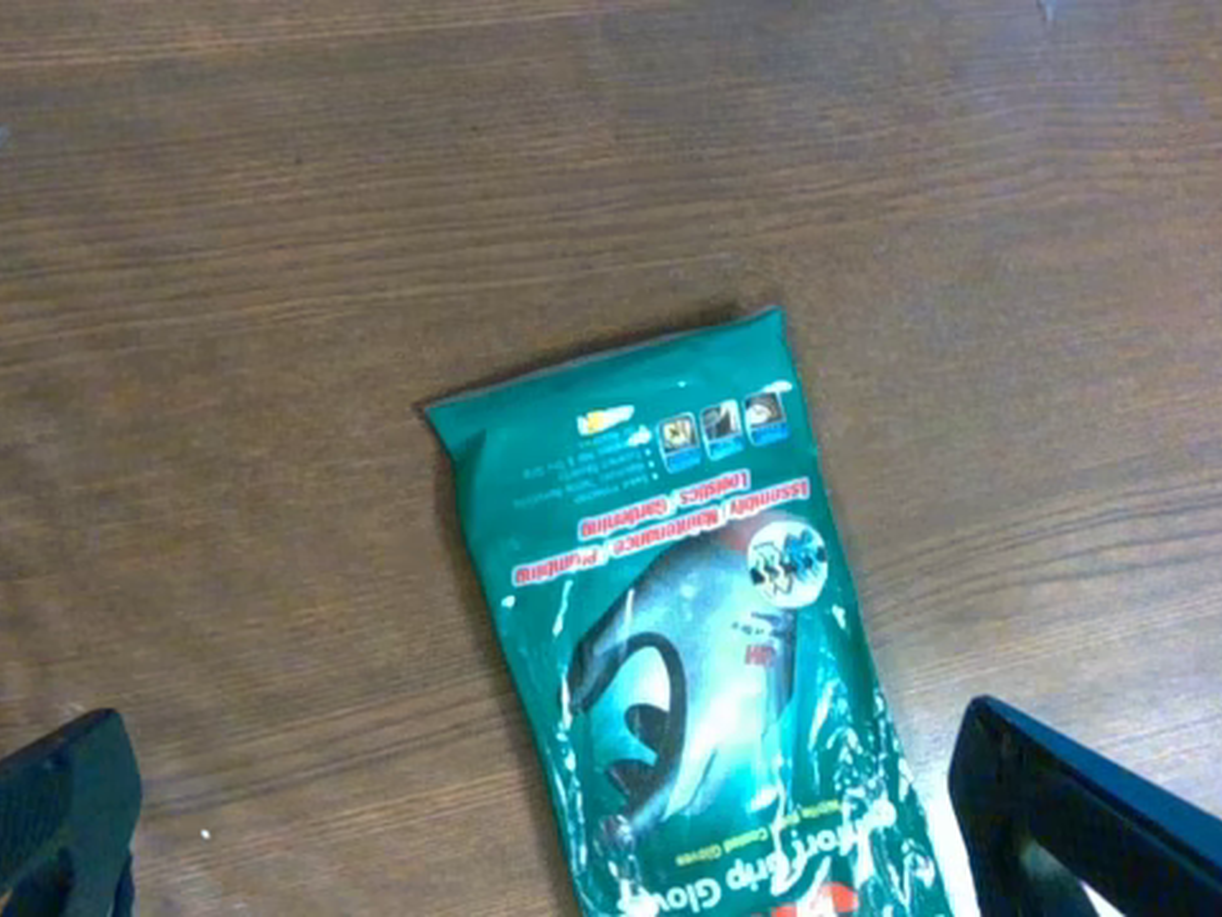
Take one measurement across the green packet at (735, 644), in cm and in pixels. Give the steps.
True size: about 12.9 cm
Edge pixels: (525, 704), (855, 610)
Apparent size = sqrt((855 - 525)^2 + (704 - 610)^2) = 343 px
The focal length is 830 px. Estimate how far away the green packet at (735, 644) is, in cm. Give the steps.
Distance from the camera = focal length * true size / apparent size = 830 * 12.9 / 343 = 31.2 cm
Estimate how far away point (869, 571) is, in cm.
33.4
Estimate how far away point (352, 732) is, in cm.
29.5
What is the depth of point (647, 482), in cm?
30.1
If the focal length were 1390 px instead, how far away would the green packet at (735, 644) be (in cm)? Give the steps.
Distance from the camera = focal length * true size / apparent size = 1390 * 12.9 / 343 = 52.3 cm
